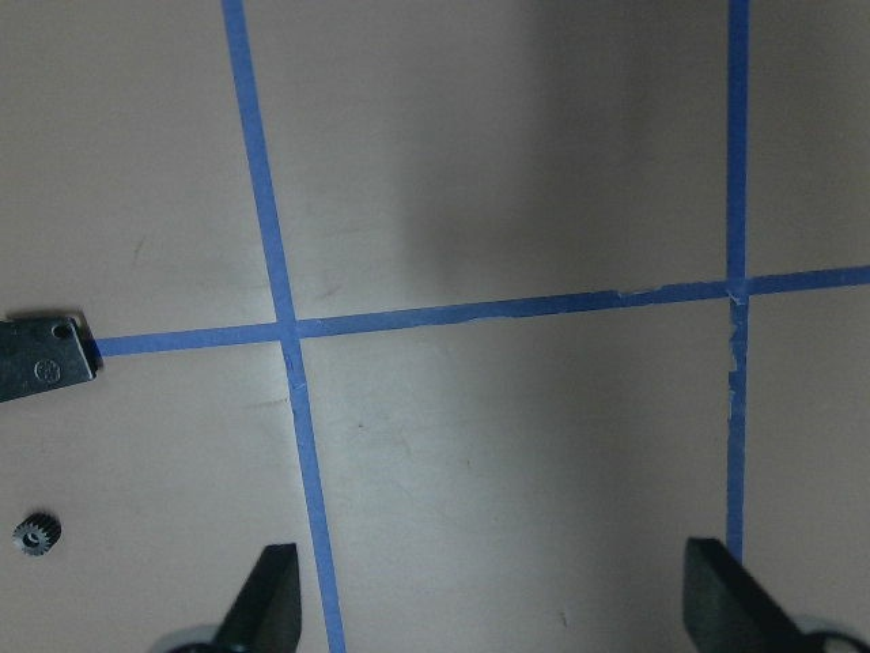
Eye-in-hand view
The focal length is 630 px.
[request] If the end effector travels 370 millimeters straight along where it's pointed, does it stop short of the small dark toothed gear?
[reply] no
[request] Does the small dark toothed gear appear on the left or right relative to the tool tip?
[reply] left
